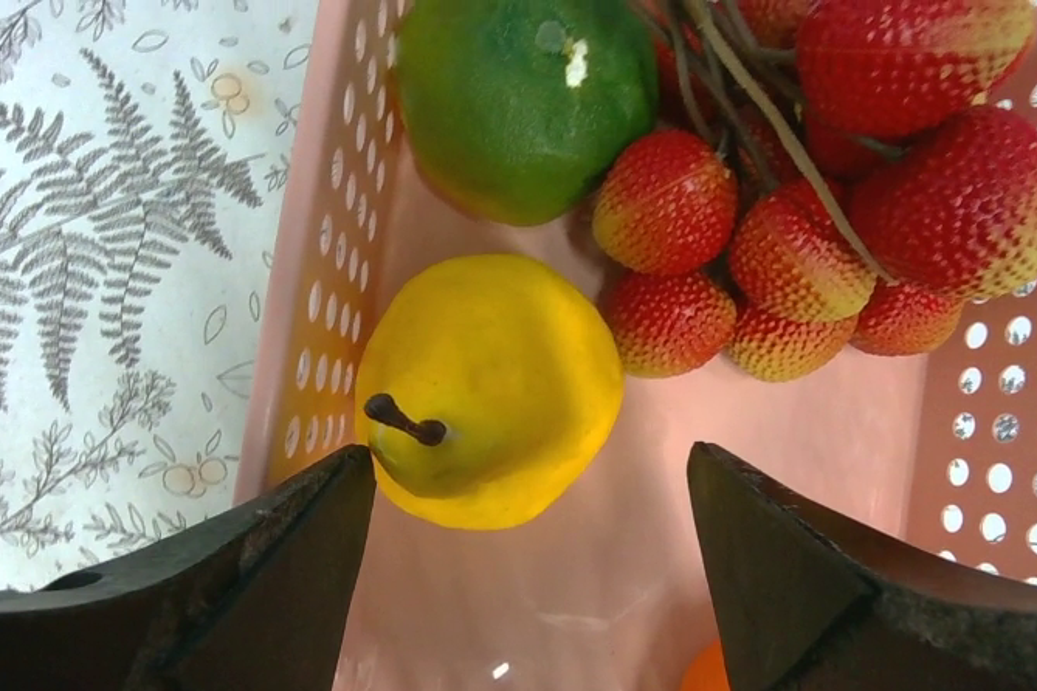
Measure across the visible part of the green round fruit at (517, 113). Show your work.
Actual size ≈ 6.8 cm
Opposite edges: (402, 113), (656, 113)
Size in pixels = 656 - 402 = 254 px
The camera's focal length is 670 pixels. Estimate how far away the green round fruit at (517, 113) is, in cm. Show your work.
Depth = focal length × actual size / size in pixels = 670 × 6.8 / 254 = 17.9 cm
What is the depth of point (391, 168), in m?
0.20
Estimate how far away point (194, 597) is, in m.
0.07
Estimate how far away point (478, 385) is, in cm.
14.3
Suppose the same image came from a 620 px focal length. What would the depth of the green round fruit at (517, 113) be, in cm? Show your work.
Depth = focal length × actual size / size in pixels = 620 × 6.8 / 254 = 16.6 cm
